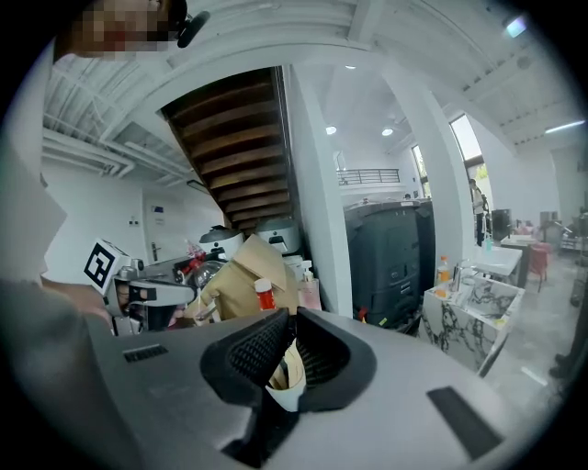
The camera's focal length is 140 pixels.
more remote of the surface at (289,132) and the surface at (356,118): the surface at (356,118)
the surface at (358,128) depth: 432 cm
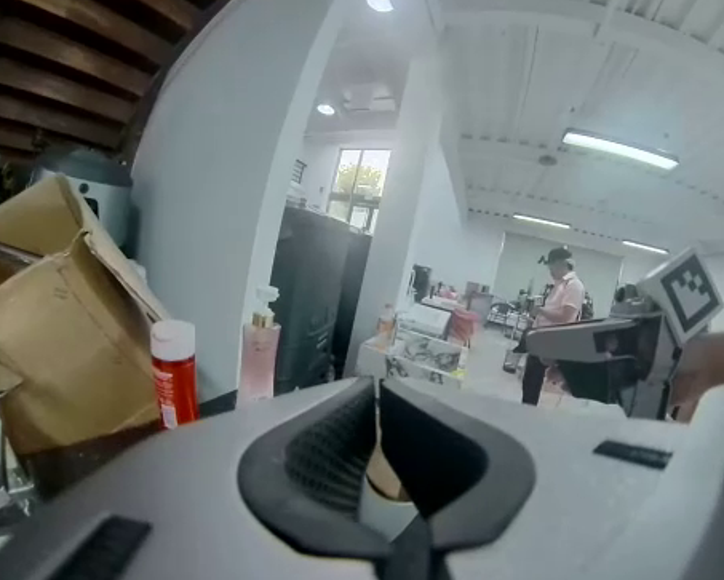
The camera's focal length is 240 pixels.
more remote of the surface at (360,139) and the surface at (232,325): the surface at (360,139)
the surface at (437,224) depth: 477 cm
